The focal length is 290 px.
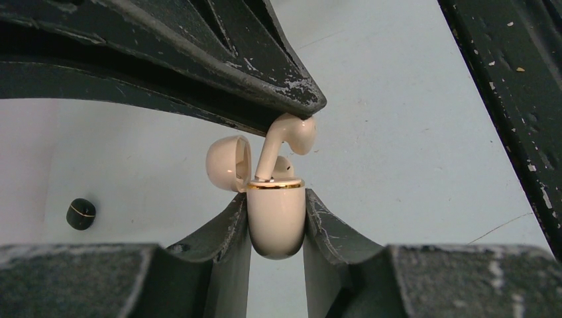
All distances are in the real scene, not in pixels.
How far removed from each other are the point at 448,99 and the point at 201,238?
26.2cm

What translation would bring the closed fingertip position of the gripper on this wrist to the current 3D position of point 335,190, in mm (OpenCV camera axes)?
(54, 13, 141)

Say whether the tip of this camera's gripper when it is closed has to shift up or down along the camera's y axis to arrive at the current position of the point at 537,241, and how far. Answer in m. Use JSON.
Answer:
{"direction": "down", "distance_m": 0.042}

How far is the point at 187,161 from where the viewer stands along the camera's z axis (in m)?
0.39

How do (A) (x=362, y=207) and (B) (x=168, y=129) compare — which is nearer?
(A) (x=362, y=207)

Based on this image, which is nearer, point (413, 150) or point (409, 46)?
point (413, 150)

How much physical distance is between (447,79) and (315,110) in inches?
8.74

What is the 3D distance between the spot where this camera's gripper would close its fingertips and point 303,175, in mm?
162

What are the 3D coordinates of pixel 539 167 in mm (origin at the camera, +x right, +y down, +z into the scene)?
(198, 6, 218)

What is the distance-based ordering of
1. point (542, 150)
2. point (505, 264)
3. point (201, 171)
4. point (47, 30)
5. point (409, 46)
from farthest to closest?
point (201, 171) → point (409, 46) → point (542, 150) → point (47, 30) → point (505, 264)

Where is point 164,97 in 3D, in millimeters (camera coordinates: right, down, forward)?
(-41, -22, 99)

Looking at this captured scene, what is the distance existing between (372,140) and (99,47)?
0.804 ft

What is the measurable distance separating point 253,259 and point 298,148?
9.31 inches

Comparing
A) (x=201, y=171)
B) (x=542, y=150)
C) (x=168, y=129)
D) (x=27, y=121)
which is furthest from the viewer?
(x=27, y=121)

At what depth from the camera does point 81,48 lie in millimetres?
87

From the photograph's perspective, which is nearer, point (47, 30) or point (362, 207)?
point (47, 30)

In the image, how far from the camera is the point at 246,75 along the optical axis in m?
0.09

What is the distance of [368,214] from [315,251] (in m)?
0.20

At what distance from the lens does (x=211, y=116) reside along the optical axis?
0.348 feet

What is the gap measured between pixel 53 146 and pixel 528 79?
75.6 centimetres

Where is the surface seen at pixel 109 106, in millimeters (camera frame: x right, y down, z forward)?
(-315, -95, 514)

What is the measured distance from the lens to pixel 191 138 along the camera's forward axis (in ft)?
1.31

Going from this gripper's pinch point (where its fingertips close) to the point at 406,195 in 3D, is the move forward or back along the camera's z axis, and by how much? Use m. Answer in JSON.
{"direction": "forward", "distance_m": 0.109}

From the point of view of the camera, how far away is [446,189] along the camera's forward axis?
245 millimetres

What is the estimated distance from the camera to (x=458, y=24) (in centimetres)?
27.1

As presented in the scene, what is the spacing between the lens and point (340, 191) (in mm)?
287

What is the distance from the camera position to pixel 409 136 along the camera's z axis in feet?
0.88
